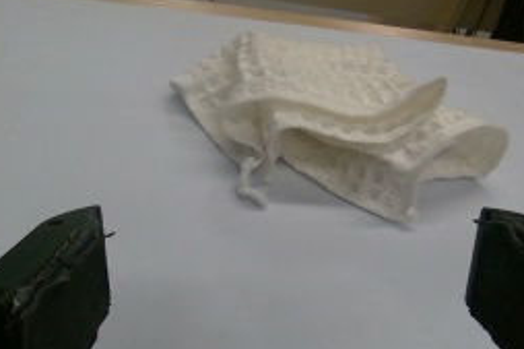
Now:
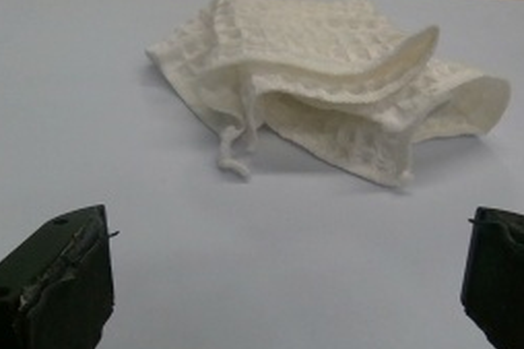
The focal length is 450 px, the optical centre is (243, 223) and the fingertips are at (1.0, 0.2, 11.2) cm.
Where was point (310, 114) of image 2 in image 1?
[323, 150]
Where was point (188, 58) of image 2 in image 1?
[211, 91]
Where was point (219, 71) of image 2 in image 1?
[243, 105]
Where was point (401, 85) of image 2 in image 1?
[410, 129]
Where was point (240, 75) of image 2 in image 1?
[261, 110]
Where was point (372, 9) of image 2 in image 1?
[381, 56]
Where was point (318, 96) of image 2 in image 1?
[334, 134]
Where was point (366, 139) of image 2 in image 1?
[374, 176]
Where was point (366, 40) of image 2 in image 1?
[377, 85]
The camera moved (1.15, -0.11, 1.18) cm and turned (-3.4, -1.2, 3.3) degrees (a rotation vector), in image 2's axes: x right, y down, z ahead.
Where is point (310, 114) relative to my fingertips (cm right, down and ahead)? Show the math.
Match in image 1: (323, 150)
Lens distortion: small
Without the rotation = (323, 150) rotated by (3.4, 1.2, -3.3) degrees = (329, 117)
Shift in x = 329 - 310 = 19 px
Pixels from centre = 329 - 243 = 86 px
Depth = (focal length · move right - pixels from centre · move ahead) / shift = (450 · 1.15 - 86 · 1.18) / 19 = (517.5 - 101.48) / 19 = 416.02 / 19 = 21.9 cm
Right of the camera = (x - centre x) · depth / focal length = (310 - 243) · 21.9 / 450 = 3.3 cm
Down from the camera = (y - centre y) · depth / focal length = (114 - 223) · 21.9 / 450 = -5.3 cm
Offset = (right, down, depth) - fingertips = (3.3, -5.3, 21.9) - (1.0, 0.2, 11.2) = (2.3, -5.5, 10.7) cm
Would closing now pinch that exact spot? no
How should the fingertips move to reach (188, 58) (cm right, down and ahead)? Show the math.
Match in image 1: (211, 91)
Lens distortion: small
Without the rotation = (211, 91) rotated by (3.4, 1.2, -3.3) degrees = (211, 64)
Shift in x = 211 - 188 = 23 px
Pixels from centre = 211 - 243 = -32 px
Depth = (focal length · move right - pixels from centre · move ahead) / shift = (450 · 1.15 - (-32) · 1.18) / 23 = (517.5 - (-37.76)) / 23 = 555.26 / 23 = 24.1 cm
Right of the camera = (x - centre x) · depth / focal length = (188 - 243) · 24.1 / 450 = -2.9 cm
Down from the camera = (y - centre y) · depth / focal length = (58 - 223) · 24.1 / 450 = -8.8 cm
Offset = (right, down, depth) - fingertips = (-2.9, -8.8, 24.1) - (1.0, 0.2, 11.2) = (-3.9, -9.0, 12.9) cm
Would closing now pinch that exact spot? no
